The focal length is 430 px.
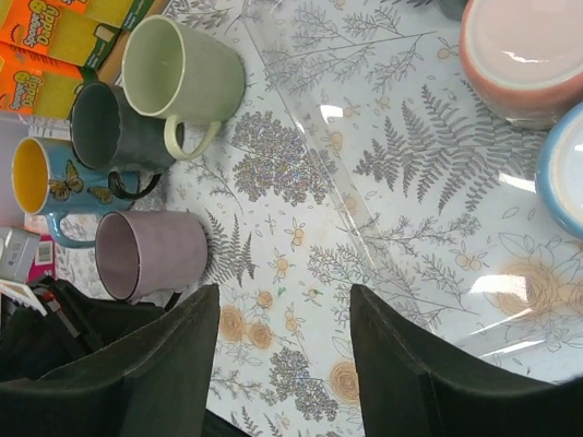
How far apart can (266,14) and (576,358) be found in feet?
1.29

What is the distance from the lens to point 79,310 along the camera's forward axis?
1.193ft

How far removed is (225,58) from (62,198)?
9.06 inches

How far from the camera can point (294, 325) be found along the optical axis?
419 mm

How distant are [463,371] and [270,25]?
1.354 feet

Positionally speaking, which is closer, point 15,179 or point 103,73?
point 15,179

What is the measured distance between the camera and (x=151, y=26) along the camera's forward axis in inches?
15.51

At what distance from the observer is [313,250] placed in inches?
15.93

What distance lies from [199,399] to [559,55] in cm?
23.1

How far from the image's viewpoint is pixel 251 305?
448 mm

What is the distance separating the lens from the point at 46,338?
35.1 cm

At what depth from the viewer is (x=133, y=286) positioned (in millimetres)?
438

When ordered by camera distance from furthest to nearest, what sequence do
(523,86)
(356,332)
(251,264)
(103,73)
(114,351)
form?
(103,73) > (251,264) > (523,86) > (356,332) > (114,351)

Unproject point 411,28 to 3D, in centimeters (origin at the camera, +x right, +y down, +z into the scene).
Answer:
(9.6, -15.1, 34.9)

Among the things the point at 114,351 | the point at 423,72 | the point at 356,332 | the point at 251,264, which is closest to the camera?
the point at 114,351

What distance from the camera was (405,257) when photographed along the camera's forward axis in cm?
35.6

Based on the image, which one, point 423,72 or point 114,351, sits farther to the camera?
point 423,72

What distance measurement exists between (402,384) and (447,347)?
0.02 metres

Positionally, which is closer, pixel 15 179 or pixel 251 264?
pixel 251 264

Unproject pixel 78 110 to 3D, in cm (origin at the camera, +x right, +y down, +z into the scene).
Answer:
(-22.9, -11.5, 46.0)

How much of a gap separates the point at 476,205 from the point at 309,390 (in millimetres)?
232

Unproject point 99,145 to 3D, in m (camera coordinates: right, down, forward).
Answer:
(-0.206, -0.078, 0.461)

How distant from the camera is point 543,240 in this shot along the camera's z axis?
301mm
